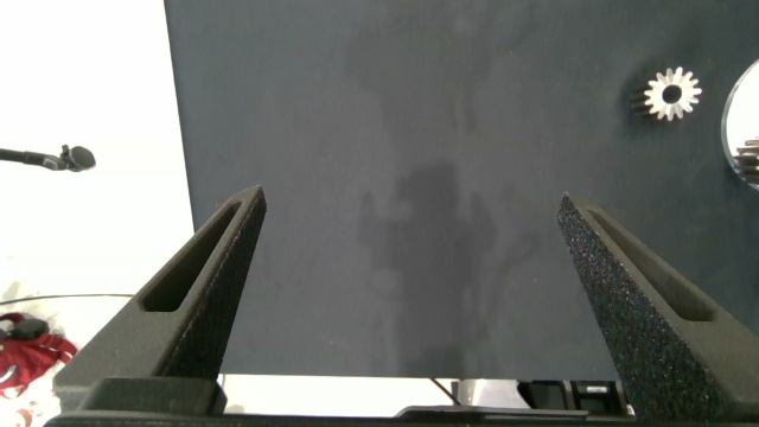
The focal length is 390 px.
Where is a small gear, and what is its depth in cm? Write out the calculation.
Position in the image: (673, 93)
Endpoints: (663, 75), (681, 116)
Size in the image = √((681 − 663)² + (116 − 75)²) = 45 px
Real size ≈ 3.8 cm
Depth = focal length × real size / size in the image = 390 × 3.8 / 45 = 32.9 cm
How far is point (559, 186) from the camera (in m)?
0.36
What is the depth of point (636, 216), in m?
0.36
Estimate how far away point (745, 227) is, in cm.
34.5
